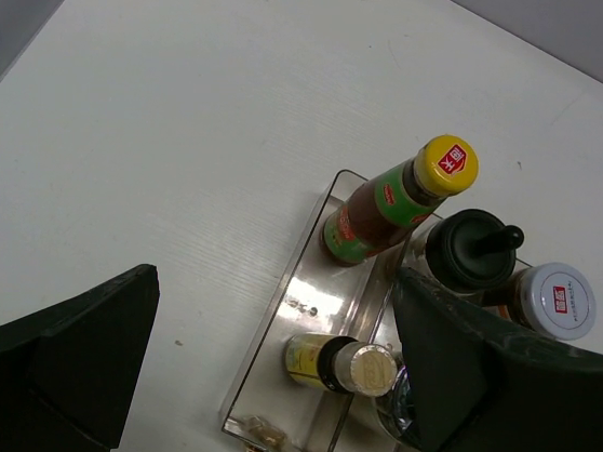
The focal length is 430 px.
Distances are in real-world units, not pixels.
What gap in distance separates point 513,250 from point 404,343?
0.742ft

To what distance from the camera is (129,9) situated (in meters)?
0.423

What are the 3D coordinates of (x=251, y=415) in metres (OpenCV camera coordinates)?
(-0.042, 0.158, 0.351)

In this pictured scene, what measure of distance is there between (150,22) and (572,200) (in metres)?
0.498

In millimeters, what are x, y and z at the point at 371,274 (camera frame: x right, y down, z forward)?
(66, 46, 409)

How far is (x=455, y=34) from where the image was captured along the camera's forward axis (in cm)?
51.1

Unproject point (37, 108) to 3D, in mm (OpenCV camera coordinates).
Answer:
(-241, -107, 377)

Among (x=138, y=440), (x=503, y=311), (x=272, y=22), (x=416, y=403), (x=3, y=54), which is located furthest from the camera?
(x=272, y=22)

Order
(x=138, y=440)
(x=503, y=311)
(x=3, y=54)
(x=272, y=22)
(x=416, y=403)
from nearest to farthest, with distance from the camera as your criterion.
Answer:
1. (x=416, y=403)
2. (x=138, y=440)
3. (x=503, y=311)
4. (x=3, y=54)
5. (x=272, y=22)

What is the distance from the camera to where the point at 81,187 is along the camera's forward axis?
368 mm

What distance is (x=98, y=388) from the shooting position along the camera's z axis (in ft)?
0.338

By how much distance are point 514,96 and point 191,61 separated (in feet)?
1.224

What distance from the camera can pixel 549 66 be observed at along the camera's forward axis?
20.91 inches

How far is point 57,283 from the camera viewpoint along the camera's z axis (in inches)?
13.58

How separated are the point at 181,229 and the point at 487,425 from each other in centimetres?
33.5

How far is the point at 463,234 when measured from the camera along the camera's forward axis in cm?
31.6

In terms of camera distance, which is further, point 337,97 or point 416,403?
point 337,97

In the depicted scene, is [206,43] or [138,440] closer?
[138,440]

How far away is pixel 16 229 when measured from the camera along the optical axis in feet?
1.141

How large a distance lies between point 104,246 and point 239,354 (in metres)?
0.149

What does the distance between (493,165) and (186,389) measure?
0.389 metres

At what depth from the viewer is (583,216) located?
48.5cm

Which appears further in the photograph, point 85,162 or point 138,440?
point 85,162
